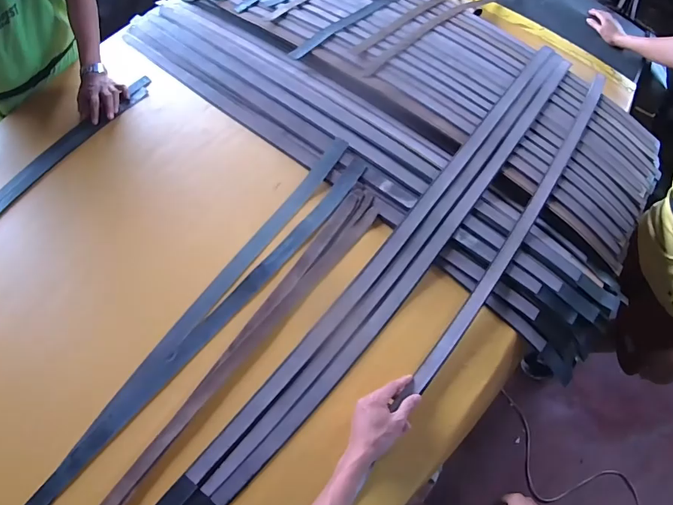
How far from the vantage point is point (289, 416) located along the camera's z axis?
639 millimetres

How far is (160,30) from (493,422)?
1.487 metres

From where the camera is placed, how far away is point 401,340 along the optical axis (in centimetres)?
69.8

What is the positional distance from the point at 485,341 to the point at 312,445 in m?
0.312

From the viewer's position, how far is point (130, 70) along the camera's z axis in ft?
3.166

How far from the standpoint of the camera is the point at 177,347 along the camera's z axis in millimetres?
677

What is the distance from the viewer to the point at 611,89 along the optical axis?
0.977 m

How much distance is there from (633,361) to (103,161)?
1282mm

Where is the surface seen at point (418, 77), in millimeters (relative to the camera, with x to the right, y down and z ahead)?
(170, -360, 897)

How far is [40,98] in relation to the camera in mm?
912

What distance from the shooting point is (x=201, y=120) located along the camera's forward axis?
0.883m

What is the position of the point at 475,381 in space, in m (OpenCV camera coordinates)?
(0.212, 0.197, 0.666)

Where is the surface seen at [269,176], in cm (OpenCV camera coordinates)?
(-12.2, -13.7, 82.7)

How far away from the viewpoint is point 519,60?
919mm

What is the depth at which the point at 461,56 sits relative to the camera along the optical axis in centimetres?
91.3
